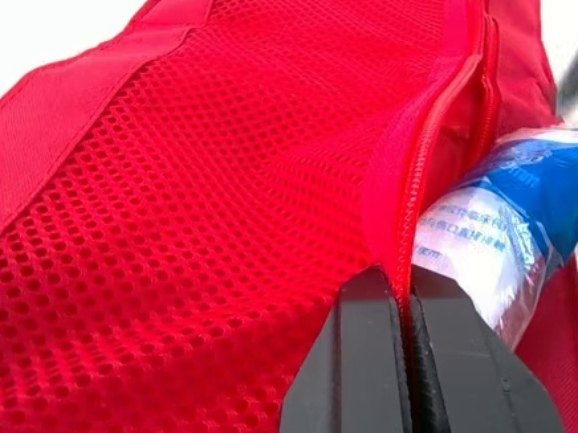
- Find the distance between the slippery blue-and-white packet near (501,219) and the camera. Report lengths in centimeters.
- 12.2cm.
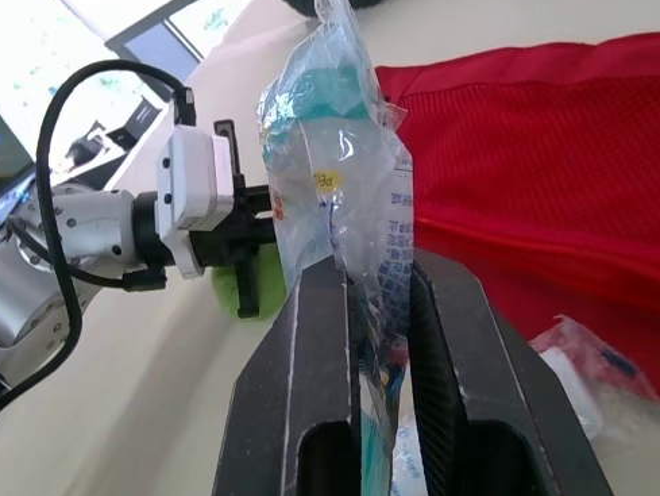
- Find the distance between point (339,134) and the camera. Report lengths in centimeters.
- 8.7cm.
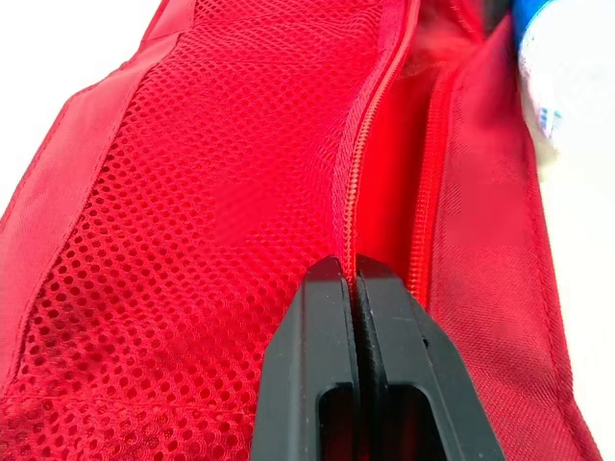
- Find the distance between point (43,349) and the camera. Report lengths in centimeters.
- 10.0cm.
